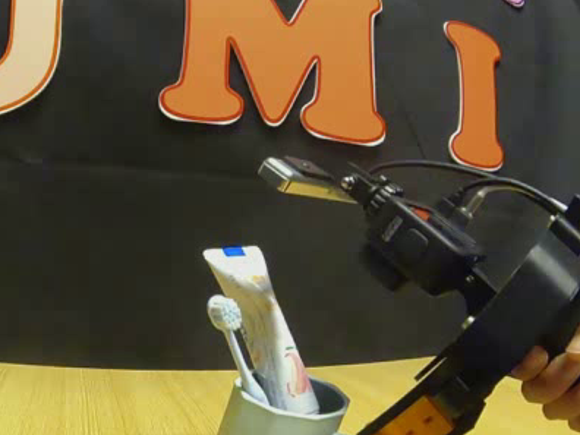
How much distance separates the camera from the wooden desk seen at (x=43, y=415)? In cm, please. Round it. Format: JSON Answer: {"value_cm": 44}
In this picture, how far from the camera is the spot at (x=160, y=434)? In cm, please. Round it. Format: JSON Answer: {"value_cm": 48}
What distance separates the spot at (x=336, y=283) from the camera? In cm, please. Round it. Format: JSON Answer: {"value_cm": 79}
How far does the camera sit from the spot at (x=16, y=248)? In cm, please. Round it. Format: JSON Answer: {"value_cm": 55}
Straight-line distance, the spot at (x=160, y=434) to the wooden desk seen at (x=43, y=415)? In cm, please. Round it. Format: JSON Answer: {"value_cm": 14}
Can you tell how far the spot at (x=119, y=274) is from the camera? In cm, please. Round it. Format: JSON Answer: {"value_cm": 62}
